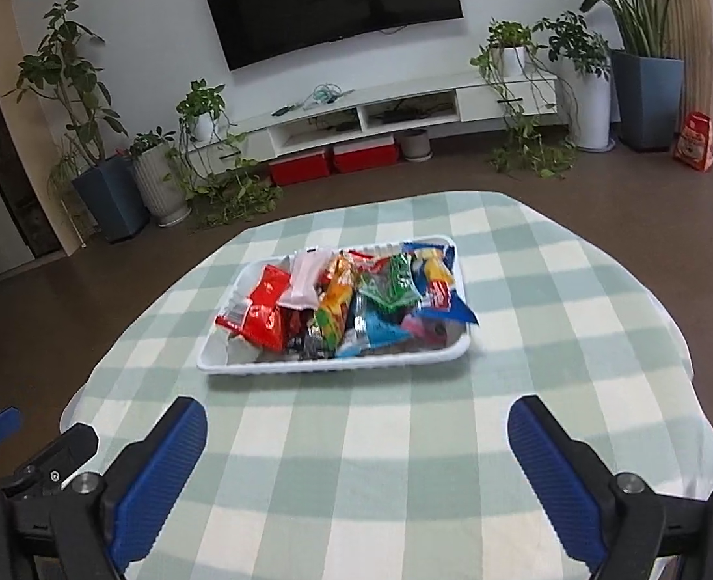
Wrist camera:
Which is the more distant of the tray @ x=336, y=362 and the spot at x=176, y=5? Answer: The spot at x=176, y=5.
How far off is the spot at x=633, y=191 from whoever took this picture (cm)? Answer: About 144.8 centimetres.
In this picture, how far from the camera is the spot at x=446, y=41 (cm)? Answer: About 187.3 centimetres.
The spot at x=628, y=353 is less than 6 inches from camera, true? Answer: No.
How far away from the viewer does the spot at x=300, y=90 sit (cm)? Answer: About 206.9 centimetres.
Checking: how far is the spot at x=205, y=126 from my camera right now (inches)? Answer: About 78.0 inches.
